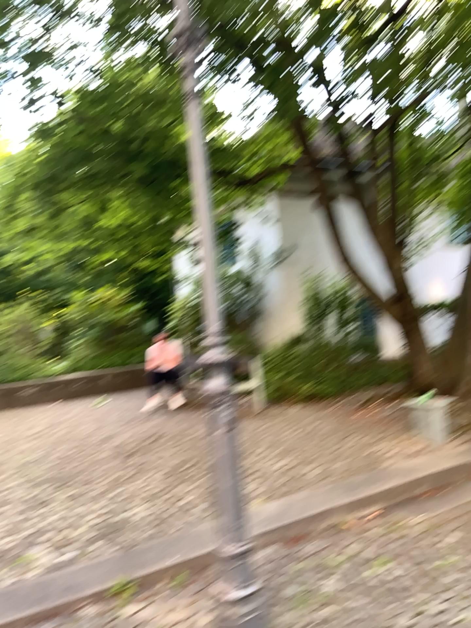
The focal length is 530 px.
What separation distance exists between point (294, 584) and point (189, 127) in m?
2.30

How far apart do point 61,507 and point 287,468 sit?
1.84 meters

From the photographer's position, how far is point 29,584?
2691 mm

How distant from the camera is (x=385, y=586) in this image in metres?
2.67

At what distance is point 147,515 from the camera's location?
141 inches

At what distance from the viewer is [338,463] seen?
458cm

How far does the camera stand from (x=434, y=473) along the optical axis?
14.6 ft

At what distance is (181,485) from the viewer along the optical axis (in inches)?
163

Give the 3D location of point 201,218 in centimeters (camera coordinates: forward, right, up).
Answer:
(219, -14, 37)

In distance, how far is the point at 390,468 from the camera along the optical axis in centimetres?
442

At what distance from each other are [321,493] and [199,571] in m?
1.33

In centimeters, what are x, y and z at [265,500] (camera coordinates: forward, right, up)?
(380, 22, -140)

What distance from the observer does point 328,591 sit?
263 centimetres

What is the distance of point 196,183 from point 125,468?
333 cm

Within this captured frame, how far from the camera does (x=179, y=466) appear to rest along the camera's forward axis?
15.3ft

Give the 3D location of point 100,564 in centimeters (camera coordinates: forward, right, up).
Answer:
(290, -74, -142)
